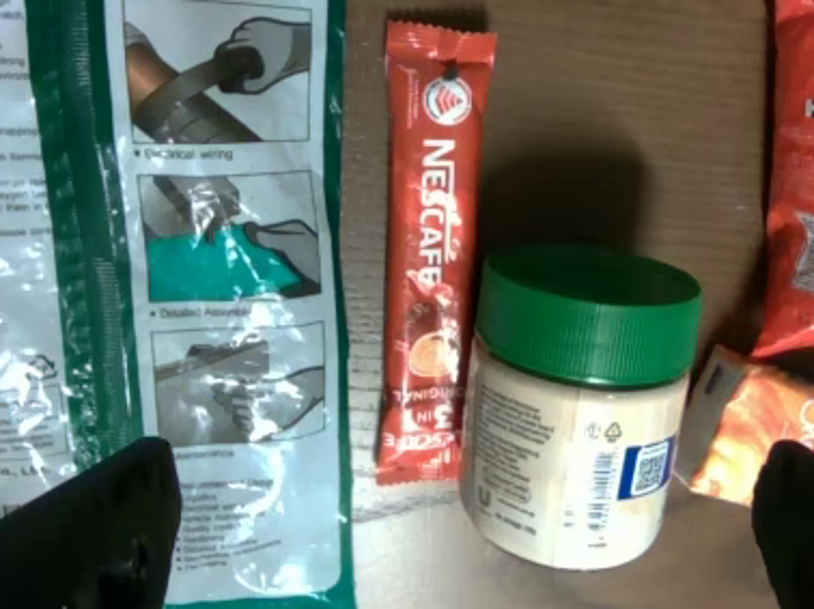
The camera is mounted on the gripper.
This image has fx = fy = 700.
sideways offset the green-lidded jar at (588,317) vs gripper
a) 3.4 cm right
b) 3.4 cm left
a)
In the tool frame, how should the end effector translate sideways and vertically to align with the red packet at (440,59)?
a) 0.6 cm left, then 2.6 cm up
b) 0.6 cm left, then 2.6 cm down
a)
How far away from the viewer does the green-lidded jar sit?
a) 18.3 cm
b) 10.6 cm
a)
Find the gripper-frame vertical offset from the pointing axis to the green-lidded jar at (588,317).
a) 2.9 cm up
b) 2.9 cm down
b)
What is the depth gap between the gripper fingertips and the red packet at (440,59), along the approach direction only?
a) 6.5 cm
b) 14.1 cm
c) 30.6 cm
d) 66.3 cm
b)
